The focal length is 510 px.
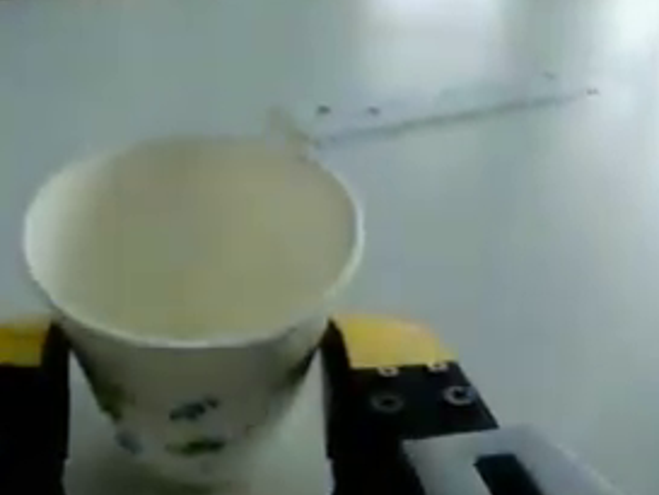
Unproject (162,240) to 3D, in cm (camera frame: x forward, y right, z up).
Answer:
(12.5, -4.2, 0.1)

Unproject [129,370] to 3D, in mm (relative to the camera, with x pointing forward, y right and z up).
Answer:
(85, -34, -23)

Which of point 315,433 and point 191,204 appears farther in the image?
point 315,433

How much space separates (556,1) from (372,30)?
16.37 inches

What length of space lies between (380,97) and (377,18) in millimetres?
236

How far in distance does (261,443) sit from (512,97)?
0.333 metres

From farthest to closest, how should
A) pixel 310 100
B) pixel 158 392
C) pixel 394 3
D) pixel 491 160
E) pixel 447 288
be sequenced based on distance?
pixel 394 3
pixel 310 100
pixel 491 160
pixel 447 288
pixel 158 392

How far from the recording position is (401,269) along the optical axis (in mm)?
214

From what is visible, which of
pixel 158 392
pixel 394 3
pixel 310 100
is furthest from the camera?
pixel 394 3

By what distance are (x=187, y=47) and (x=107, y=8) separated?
0.222m

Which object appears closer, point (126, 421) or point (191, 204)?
point (126, 421)

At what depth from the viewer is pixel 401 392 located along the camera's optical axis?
9.0cm

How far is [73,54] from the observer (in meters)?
0.405

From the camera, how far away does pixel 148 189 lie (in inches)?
4.64

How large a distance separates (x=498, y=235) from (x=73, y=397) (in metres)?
0.188

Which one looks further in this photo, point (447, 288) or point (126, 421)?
point (447, 288)

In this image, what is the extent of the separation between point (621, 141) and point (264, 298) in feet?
0.989

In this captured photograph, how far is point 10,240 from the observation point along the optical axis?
200 mm

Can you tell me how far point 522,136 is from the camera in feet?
1.041

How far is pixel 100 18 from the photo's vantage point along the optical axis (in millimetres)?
515

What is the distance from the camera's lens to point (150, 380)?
0.086 m

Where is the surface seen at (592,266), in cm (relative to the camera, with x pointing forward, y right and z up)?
(21.8, 12.4, -1.7)

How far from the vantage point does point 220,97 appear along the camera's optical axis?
341mm
